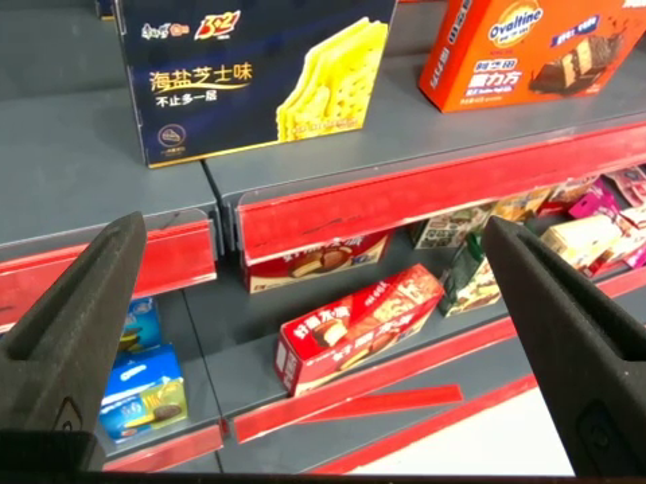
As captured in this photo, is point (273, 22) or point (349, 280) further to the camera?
point (349, 280)

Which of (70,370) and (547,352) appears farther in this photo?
(547,352)

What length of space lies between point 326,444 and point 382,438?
128mm

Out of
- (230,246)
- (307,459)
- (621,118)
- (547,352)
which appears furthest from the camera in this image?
(307,459)

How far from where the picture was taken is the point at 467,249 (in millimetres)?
669

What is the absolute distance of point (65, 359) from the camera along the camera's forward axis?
0.240 ft

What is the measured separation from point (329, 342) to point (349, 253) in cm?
19.7

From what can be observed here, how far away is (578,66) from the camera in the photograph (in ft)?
1.22

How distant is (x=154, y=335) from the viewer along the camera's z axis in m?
0.57

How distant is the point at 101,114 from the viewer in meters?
0.30

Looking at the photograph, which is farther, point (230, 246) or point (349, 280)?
point (349, 280)

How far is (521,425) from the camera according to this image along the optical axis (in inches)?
45.71

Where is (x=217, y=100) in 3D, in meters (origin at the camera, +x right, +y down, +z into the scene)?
(-0.062, -0.083, 0.252)

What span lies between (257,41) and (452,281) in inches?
21.38

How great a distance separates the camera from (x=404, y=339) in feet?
2.17

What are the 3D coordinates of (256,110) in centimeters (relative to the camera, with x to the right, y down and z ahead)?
(-4.2, -8.1, 26.9)

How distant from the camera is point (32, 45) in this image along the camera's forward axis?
1.143 ft

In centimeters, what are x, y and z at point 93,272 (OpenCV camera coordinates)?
(-5.0, 0.7, 9.2)

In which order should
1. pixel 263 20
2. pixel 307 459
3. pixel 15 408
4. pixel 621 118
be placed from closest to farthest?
1. pixel 15 408
2. pixel 263 20
3. pixel 621 118
4. pixel 307 459

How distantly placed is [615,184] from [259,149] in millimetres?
794

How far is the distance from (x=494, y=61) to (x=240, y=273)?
0.49 meters

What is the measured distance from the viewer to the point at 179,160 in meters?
0.27

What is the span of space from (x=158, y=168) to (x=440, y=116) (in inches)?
8.48
